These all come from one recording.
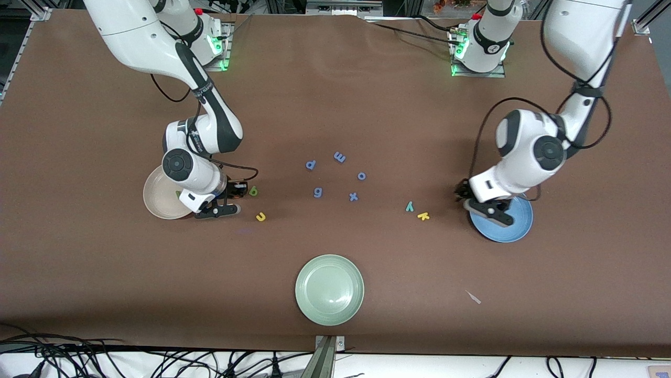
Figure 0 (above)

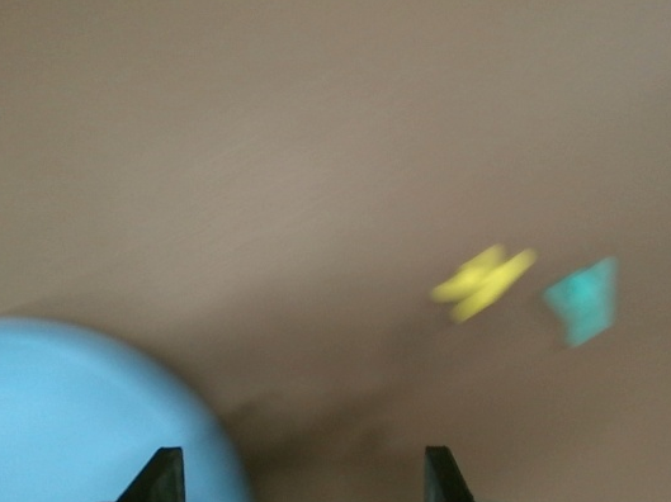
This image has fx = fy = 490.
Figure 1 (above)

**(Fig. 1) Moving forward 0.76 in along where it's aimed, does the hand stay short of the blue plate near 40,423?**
Yes

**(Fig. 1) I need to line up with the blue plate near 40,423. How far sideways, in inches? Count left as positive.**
+4.6

